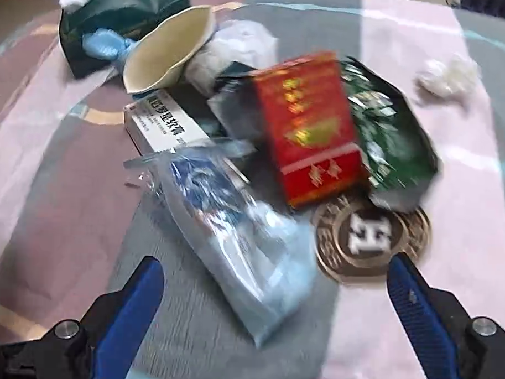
For the green pouch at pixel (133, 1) to come late in a sideways sweep across the picture, which side should the sweep start on, right or left?
A) left
B) right
Answer: B) right
Would nudging the camera rightward bring the green pouch closer to the middle of the view?
A) no
B) yes
Answer: A) no
